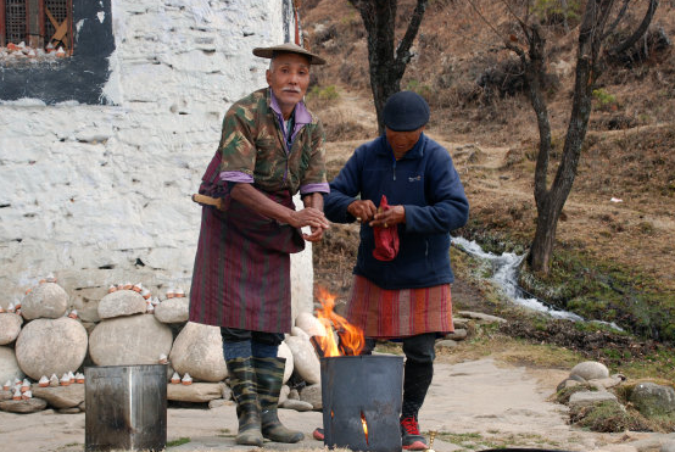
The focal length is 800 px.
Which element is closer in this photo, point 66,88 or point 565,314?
point 66,88

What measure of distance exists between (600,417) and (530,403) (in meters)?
1.04

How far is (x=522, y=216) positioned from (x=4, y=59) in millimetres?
9114

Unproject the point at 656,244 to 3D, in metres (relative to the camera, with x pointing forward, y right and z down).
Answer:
(11.43, 4.57, 0.26)

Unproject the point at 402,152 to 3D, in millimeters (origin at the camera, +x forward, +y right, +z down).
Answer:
(3894, 317, -356)

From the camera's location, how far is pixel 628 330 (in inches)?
366

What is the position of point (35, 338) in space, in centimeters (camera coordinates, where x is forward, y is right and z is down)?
(565, -213, 79)

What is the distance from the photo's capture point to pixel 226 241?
3.88 m

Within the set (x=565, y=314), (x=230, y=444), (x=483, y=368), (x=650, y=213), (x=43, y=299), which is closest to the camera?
(x=230, y=444)

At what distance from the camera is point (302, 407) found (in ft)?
17.4

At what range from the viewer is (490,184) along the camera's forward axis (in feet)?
48.5

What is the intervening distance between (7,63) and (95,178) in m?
1.08

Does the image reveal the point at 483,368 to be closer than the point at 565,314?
Yes

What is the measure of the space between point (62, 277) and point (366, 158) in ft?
10.1

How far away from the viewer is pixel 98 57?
6148mm

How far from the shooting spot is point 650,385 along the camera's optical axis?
550 centimetres

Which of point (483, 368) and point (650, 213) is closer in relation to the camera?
point (483, 368)

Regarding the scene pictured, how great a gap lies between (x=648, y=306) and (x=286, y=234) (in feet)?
23.2

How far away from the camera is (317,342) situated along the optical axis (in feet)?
12.3

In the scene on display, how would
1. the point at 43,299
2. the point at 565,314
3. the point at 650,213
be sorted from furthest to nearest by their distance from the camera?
the point at 650,213, the point at 565,314, the point at 43,299

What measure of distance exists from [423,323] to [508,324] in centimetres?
617

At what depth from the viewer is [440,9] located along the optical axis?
28455 mm

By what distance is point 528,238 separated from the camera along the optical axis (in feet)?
41.3
